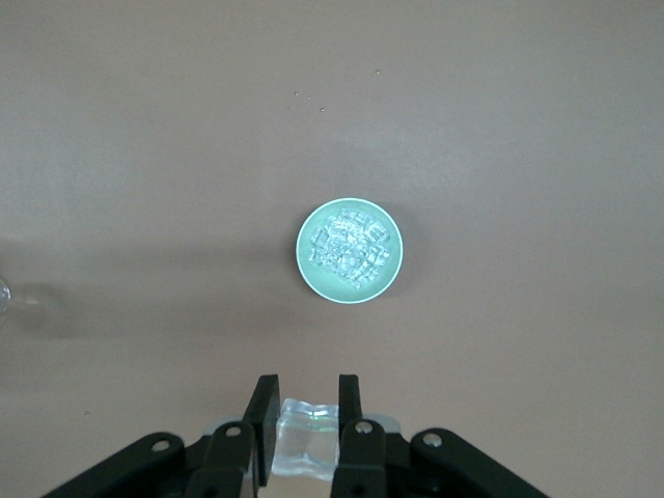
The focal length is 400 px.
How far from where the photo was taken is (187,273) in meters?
0.565

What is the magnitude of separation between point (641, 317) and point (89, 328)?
795 millimetres

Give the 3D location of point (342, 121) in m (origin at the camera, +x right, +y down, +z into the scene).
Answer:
(0.011, -0.172, 0.536)

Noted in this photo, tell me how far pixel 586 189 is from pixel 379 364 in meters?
0.377

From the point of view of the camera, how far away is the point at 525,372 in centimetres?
58.2

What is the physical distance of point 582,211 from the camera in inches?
21.59

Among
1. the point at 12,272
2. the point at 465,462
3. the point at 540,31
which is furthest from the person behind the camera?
the point at 12,272

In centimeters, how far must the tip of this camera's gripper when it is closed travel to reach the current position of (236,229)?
42.2

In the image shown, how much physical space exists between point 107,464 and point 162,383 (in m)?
0.544

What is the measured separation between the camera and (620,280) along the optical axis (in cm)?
56.1

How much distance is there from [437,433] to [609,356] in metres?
0.606

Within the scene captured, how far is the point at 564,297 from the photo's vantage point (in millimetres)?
565

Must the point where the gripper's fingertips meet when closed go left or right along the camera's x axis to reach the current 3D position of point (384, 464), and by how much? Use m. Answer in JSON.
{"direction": "right", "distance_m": 0.023}

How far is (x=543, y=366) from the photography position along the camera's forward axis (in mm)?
580

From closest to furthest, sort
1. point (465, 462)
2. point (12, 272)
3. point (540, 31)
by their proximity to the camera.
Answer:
1. point (465, 462)
2. point (540, 31)
3. point (12, 272)

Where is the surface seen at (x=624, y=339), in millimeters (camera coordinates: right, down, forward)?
(418, 129, 573)

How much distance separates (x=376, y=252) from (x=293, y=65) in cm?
27.0

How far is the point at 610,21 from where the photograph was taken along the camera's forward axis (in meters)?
0.515

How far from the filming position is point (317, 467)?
16.0cm

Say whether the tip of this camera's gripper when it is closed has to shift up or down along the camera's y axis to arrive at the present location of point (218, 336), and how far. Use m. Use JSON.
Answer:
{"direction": "down", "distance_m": 0.064}

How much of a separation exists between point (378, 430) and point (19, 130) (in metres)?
0.649

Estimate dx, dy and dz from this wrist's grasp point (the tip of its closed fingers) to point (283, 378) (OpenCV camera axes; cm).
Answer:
(-6.3, 12.7, 42.2)

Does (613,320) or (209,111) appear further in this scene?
(613,320)

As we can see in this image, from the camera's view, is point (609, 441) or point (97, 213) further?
point (609, 441)

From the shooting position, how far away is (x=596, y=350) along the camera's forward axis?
22.67 inches

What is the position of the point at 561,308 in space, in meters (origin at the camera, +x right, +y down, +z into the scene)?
(0.324, 0.083, 0.568)

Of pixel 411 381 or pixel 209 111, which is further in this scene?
pixel 411 381
